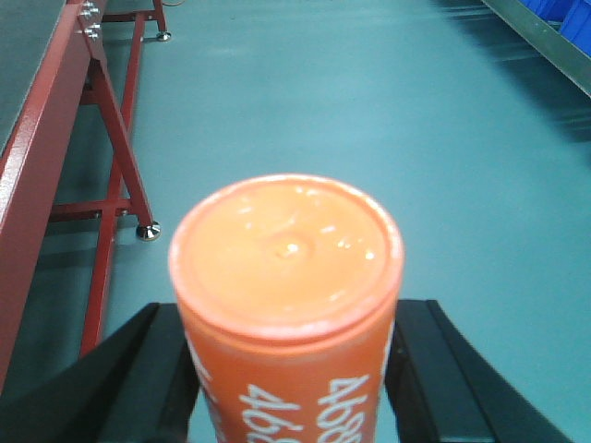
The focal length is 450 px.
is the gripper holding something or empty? It looks to be holding something, with its dark fingers on either side of it.
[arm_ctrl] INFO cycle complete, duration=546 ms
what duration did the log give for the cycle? 546 ms
What's the distance to point (574, 167) from the camera position? 176 cm
If I'm looking through this camera, how far away is point (349, 128)? 188 cm
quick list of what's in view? An orange cylinder with digits on it, dark gripper fingers, a dark red metal frame, a greenish floor, and a bit of a metal-edged surface with something blue at the top right.
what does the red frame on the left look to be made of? It looks like painted metal.
Is point (422, 317) nearer the camera than point (118, 125), or is it the reverse? point (422, 317)
Okay, how far behind the point near (288, 254) does point (177, 146) sit? 167 cm
